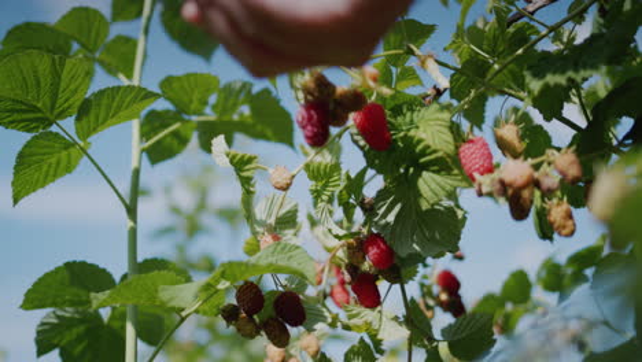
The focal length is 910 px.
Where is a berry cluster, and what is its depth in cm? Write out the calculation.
Position in the image: (523, 176)
Edge pixels: (462, 144), (572, 214)
Size in the image = √((572 - 462)² + (214 - 144)²) = 130 px
Actual size ≈ 5.8 cm
Distance = focal length × actual size / size in the image = 910 × 5.8 / 130 = 40.6 cm
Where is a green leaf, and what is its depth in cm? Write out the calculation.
Position in the image: (268, 265)
Edge pixels: (210, 277), (312, 258)
Size in the image = √((312 - 210)² + (277 - 258)²) = 104 px
Actual size ≈ 5.0 cm
Distance = focal length × actual size / size in the image = 910 × 5.0 / 104 = 43.8 cm
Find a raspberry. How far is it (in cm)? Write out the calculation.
Position in the image: (373, 126)
Edge pixels: (365, 106), (384, 150)
Size in the image = √((384 - 365)² + (150 - 106)²) = 48 px
Actual size ≈ 2.3 cm
Distance = focal length × actual size / size in the image = 910 × 2.3 / 48 = 43.6 cm
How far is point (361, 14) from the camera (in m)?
0.293
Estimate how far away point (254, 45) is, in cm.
29.6
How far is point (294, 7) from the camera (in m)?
0.291
